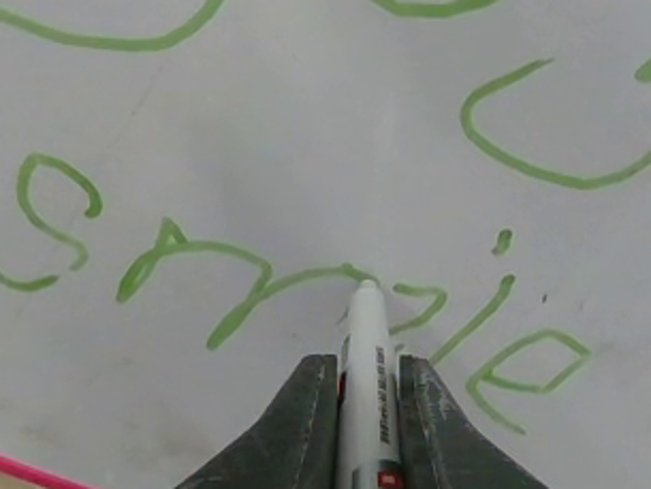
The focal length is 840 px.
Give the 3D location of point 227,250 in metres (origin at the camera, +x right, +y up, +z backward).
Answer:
(-0.022, -0.002, -0.194)

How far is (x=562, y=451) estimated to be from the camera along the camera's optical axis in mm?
219

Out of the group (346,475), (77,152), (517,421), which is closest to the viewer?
(346,475)

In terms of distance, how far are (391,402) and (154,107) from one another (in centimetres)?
8.2

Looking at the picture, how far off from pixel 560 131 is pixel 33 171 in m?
0.11

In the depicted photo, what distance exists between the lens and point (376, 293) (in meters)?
0.18

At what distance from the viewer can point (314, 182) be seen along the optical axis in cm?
18.1

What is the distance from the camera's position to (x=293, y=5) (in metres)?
0.16

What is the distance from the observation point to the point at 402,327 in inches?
7.93

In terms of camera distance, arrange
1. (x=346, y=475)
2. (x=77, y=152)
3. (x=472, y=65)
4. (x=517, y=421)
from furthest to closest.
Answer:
1. (x=517, y=421)
2. (x=77, y=152)
3. (x=472, y=65)
4. (x=346, y=475)

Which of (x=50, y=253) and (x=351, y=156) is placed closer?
(x=351, y=156)

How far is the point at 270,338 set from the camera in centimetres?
20.7

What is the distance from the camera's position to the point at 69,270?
202 millimetres

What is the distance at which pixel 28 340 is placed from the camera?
21.6 centimetres

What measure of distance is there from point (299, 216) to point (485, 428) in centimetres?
7.8

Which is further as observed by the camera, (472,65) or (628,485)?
(628,485)

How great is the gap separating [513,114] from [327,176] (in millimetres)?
41

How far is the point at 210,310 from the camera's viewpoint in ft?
0.67

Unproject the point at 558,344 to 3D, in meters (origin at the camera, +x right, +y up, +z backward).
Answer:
(0.056, -0.024, -0.199)

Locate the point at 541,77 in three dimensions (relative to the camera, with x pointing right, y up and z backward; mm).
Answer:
(42, 32, -162)

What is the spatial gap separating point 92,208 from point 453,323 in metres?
0.09

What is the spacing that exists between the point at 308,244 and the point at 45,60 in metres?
0.07
